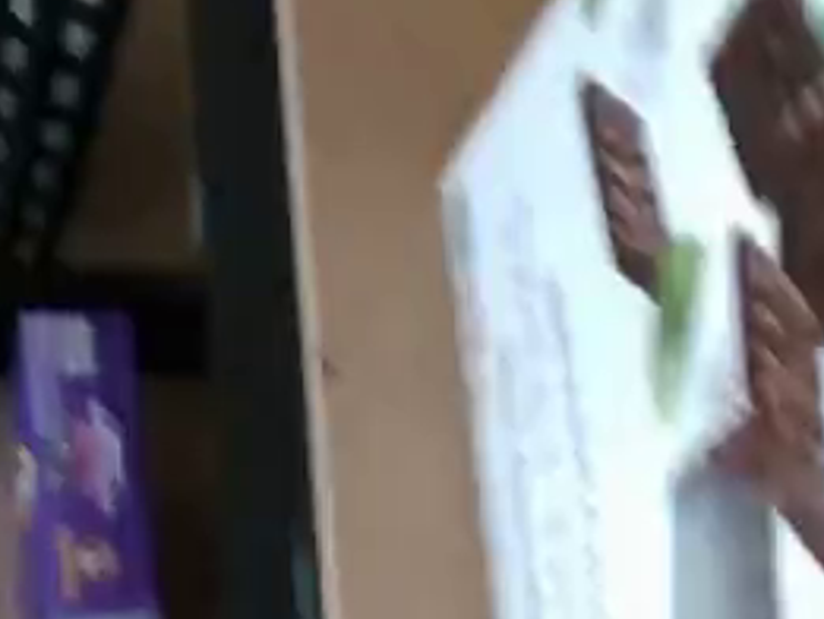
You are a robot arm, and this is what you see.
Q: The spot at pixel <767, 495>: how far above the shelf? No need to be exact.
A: Its height is 10 centimetres.
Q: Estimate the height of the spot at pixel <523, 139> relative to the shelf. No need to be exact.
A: It's 4 centimetres up.
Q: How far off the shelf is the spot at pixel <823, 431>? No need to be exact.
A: It's 12 centimetres up.
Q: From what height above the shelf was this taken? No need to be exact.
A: It's 30 centimetres up.
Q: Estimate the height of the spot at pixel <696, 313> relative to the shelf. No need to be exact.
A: It's 9 centimetres up.
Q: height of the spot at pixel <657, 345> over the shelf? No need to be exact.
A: It's 8 centimetres up.
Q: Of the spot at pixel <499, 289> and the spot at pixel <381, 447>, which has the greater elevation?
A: The spot at pixel <499, 289> is higher.
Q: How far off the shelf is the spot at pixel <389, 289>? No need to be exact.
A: Its height is 0 centimetres.
